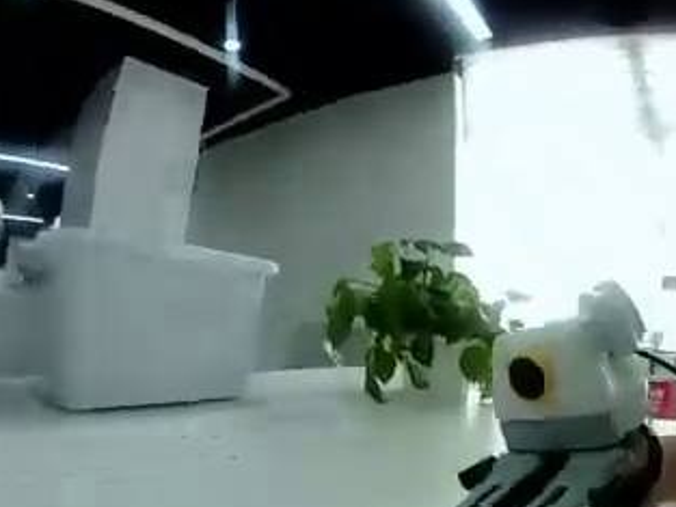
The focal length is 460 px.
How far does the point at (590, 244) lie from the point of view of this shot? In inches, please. 86.0 inches
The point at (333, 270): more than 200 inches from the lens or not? no
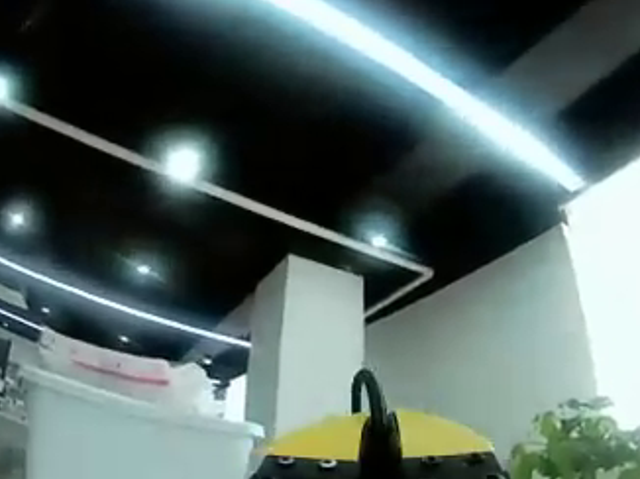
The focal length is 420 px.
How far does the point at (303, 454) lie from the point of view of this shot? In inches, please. 3.2 inches
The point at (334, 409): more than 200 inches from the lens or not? no
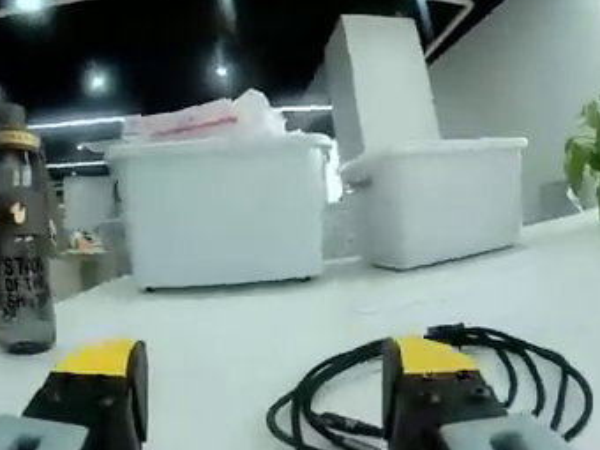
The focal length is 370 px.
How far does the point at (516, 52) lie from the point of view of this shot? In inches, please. 107.0 inches
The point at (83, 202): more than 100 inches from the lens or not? yes
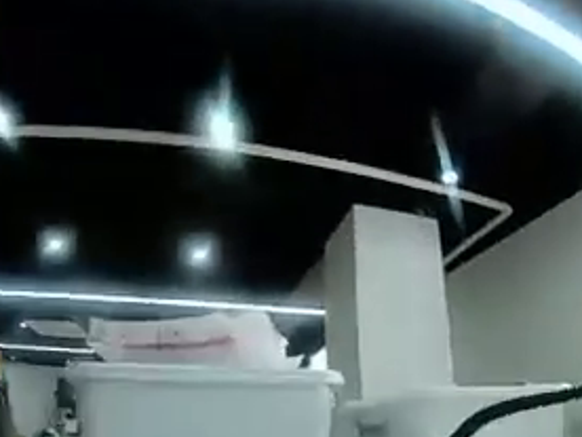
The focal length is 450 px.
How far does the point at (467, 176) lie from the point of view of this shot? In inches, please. 132.6 inches
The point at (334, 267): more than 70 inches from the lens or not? yes
